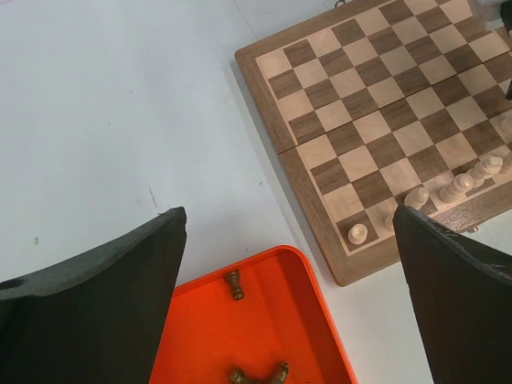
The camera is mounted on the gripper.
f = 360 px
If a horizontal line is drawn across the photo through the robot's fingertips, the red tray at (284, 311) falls below it.
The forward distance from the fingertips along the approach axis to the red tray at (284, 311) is 2.8 cm.
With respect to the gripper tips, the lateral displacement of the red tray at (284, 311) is 0.9 cm left.
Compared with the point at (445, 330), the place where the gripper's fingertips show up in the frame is higher.
